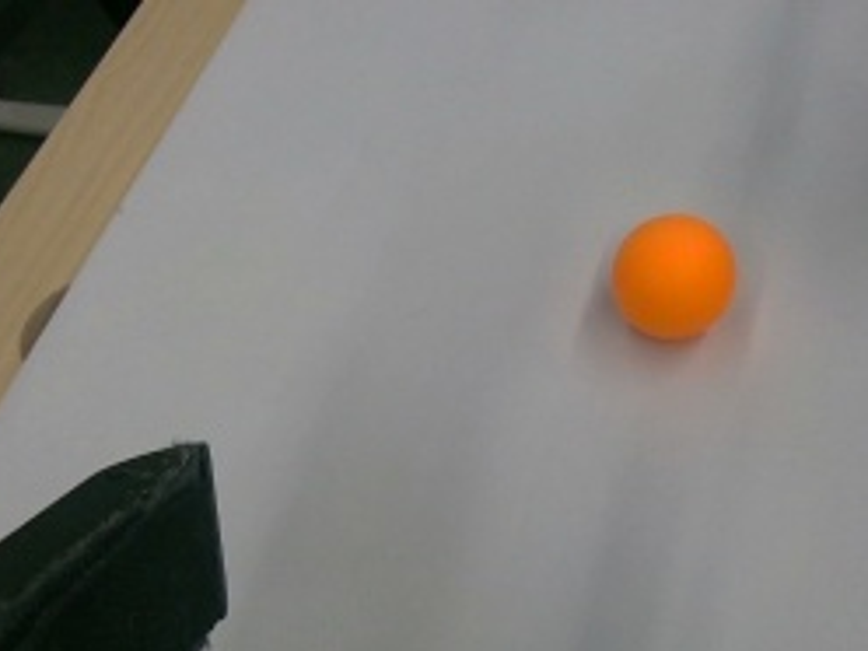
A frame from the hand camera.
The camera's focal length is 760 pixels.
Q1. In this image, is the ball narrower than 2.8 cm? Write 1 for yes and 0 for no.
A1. 0

